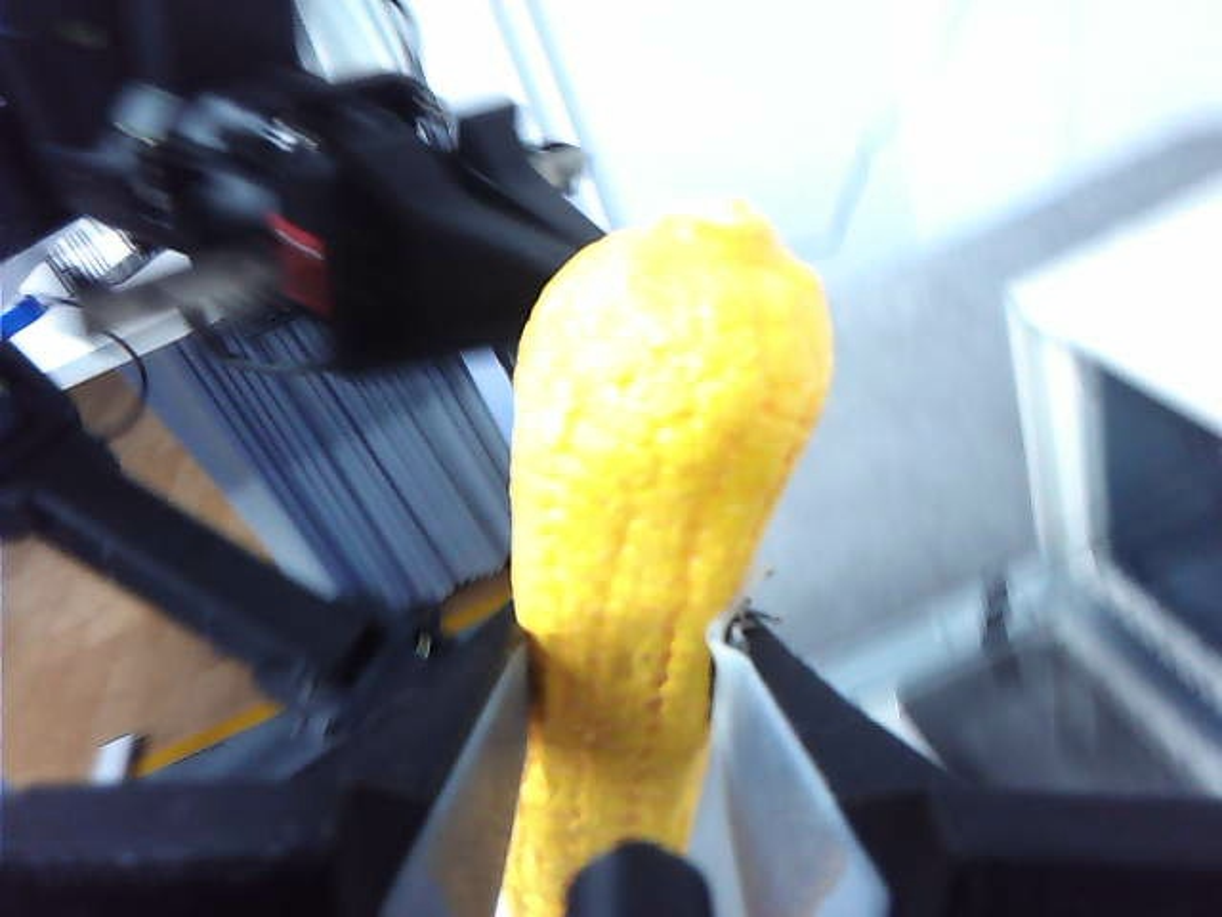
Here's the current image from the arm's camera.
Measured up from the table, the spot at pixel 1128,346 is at 203 mm.
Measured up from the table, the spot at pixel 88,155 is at 413 mm.
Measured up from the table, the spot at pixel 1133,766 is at 0 mm.
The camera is 435 mm above the table.
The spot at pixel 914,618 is 0 mm above the table.
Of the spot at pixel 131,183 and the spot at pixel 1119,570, the spot at pixel 131,183 is higher.
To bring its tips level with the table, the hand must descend 340 mm.
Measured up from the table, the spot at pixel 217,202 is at 393 mm.
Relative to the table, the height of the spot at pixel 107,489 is 246 mm.
